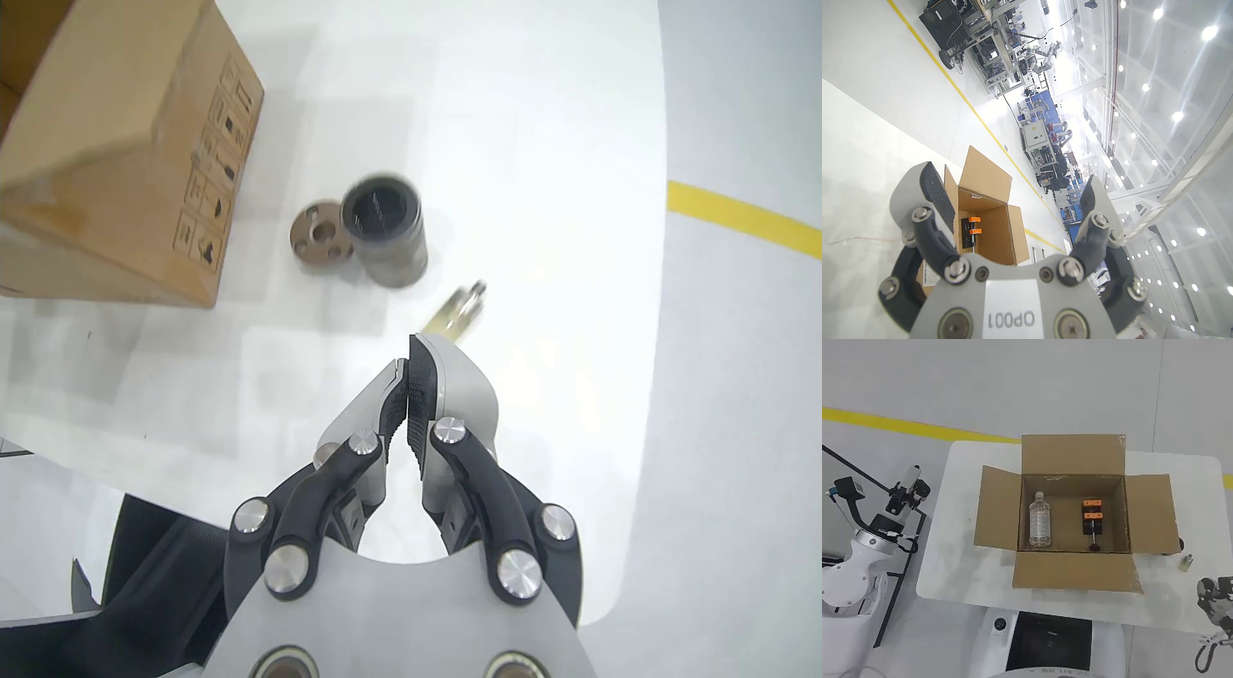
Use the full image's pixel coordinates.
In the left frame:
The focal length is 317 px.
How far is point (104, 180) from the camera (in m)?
0.181
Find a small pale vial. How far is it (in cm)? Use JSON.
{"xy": [458, 307], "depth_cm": 23.7}
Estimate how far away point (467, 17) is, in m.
0.298
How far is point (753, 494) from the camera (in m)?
0.709
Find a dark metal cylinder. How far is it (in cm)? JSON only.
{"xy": [385, 236], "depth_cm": 19.2}
